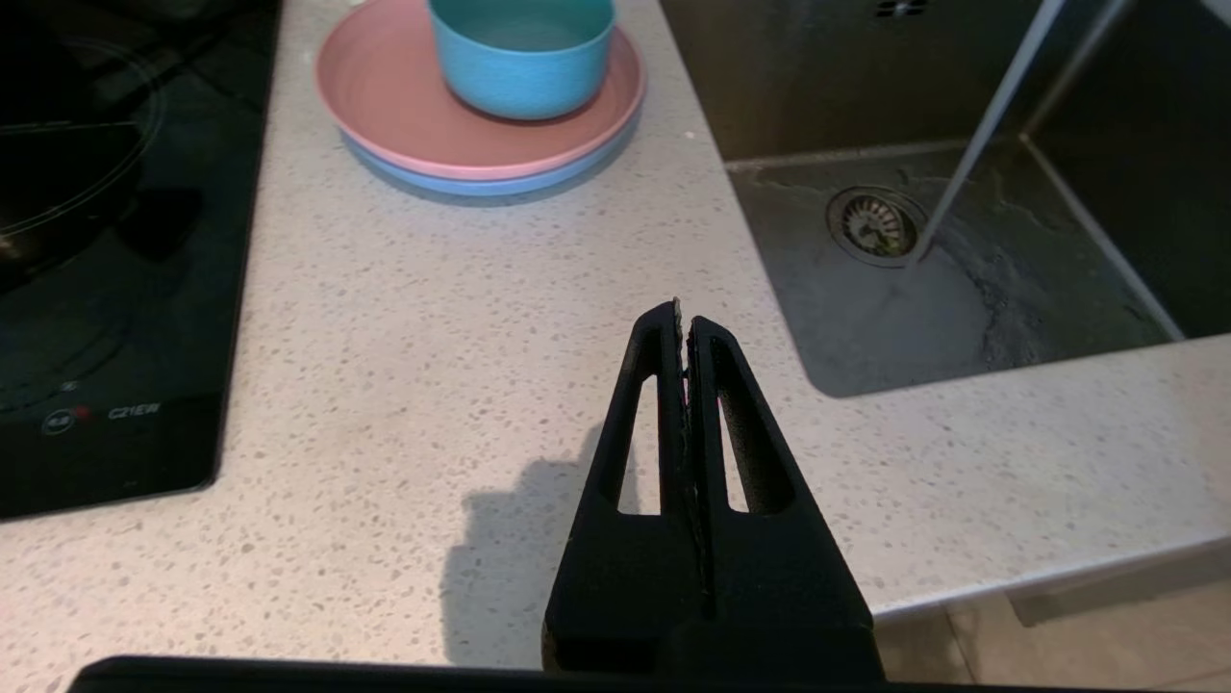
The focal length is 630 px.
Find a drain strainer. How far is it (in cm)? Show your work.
Pixel: (873, 218)
Edge pixels: (829, 205), (916, 242)
Size in the image = sqrt((916 - 829)^2 + (242 - 205)^2) = 95 px
Physical size ≈ 9.5 cm
Depth = focal length * physical size / size in the image = 630 * 9.5 / 95 = 63.0 cm
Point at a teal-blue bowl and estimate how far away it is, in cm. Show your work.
Pixel: (523, 75)
Edge pixels: (439, 60), (606, 60)
Size in the image = 606 - 439 = 167 px
Physical size ≈ 9.3 cm
Depth = focal length * physical size / size in the image = 630 * 9.3 / 167 = 35.1 cm
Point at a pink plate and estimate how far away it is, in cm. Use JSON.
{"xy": [395, 109], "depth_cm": 36.2}
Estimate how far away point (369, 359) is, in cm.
28.3
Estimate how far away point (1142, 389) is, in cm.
31.2
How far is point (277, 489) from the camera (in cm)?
24.9
